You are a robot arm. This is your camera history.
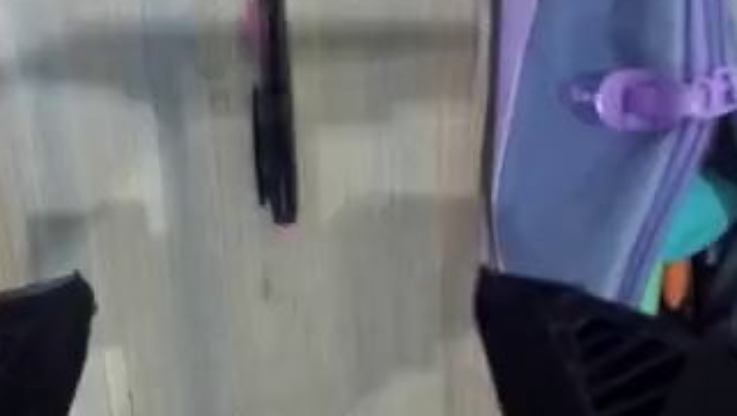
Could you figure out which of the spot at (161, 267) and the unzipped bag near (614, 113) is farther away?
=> The spot at (161, 267)
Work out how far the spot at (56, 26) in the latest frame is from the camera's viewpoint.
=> Around 314 mm
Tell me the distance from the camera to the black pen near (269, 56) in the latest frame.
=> Around 326 mm
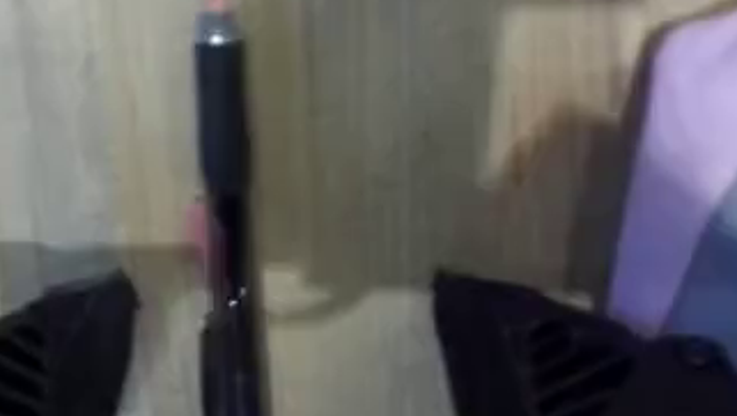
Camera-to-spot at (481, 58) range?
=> Around 188 mm
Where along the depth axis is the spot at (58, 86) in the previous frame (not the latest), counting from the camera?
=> Around 319 mm
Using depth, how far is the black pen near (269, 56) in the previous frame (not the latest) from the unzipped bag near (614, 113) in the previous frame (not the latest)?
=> Around 129 mm
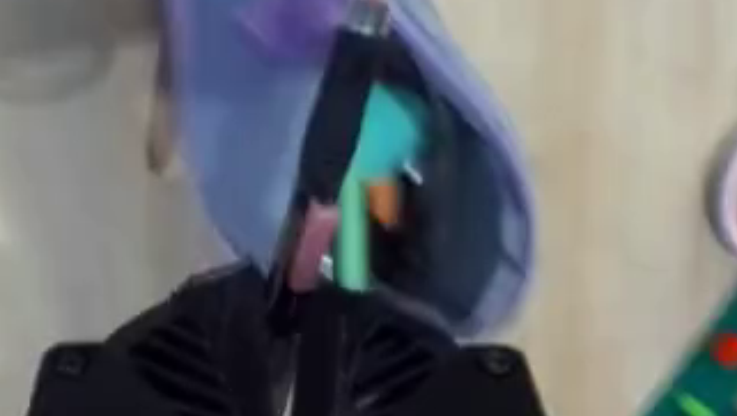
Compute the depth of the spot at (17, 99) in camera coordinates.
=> Around 296 mm
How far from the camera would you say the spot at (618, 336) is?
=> Around 446 mm
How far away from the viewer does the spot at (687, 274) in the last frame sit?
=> Around 454 mm
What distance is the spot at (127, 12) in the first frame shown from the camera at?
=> Around 318 mm
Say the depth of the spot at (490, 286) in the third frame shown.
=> Around 287 mm
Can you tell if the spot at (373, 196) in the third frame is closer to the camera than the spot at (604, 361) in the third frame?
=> Yep
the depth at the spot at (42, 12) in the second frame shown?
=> Around 180 mm
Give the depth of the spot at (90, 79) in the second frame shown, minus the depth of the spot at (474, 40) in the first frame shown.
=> -158 mm
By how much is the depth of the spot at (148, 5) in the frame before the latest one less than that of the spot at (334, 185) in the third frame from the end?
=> 167 mm
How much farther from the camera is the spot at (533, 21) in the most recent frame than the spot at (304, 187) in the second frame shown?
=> 178 mm
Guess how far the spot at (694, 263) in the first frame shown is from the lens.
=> Around 355 mm
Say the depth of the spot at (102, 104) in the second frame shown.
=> Around 188 mm
